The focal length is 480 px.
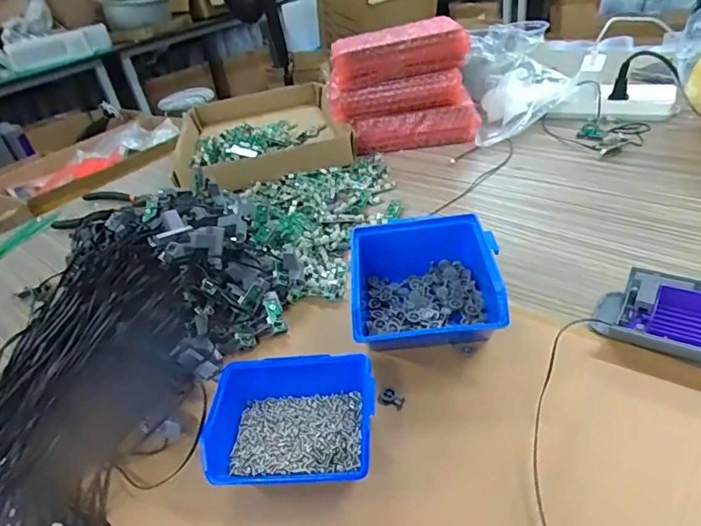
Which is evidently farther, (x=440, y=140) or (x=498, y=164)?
(x=440, y=140)

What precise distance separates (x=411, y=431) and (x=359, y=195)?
0.369m

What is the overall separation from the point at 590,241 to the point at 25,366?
0.557 meters

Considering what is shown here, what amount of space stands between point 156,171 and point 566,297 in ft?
2.329

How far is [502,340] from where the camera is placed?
0.388 m

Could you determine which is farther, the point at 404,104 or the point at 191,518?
the point at 404,104

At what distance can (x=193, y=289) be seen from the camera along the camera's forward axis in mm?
462

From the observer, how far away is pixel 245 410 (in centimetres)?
36.2

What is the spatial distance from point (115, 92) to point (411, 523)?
2.550 metres

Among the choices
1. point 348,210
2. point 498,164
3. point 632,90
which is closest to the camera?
point 348,210

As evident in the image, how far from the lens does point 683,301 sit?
0.385 metres

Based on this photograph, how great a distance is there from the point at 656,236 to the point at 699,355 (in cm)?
19.2

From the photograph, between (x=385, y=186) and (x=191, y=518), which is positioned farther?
(x=385, y=186)

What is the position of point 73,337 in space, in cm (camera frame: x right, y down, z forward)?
(-24.5, 6.6, 42.8)

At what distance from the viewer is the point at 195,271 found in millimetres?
469

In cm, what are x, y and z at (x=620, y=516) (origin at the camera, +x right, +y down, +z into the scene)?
(15.4, 14.4, 27.5)

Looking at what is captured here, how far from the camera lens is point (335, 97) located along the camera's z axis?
0.744 metres

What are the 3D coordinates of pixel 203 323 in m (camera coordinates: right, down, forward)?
(-0.133, 0.055, 0.438)

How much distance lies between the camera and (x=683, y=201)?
544mm

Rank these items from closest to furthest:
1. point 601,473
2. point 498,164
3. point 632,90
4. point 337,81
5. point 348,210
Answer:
1. point 601,473
2. point 348,210
3. point 498,164
4. point 337,81
5. point 632,90

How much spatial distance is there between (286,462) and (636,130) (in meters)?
0.663

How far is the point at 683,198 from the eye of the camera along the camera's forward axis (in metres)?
0.547

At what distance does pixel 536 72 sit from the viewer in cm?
78.4
